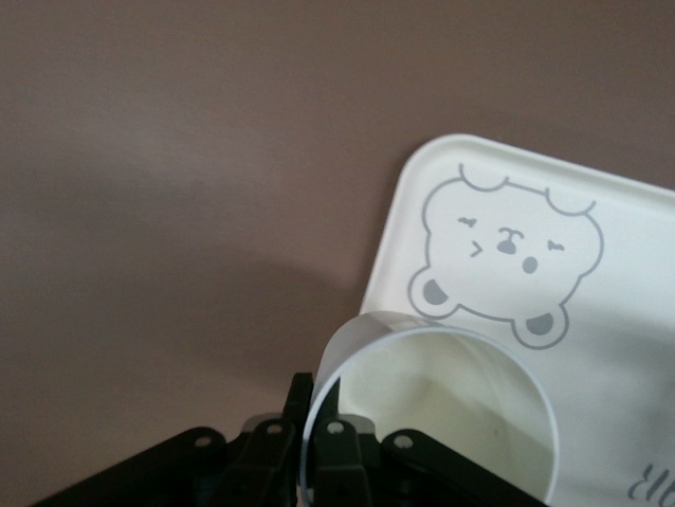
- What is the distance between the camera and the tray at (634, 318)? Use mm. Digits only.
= 230
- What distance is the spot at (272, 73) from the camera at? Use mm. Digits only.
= 242
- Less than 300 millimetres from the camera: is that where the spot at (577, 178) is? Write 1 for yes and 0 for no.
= 1
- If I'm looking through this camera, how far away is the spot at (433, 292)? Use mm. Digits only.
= 238
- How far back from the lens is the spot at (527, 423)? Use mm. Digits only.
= 148
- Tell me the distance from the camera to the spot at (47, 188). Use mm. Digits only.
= 257
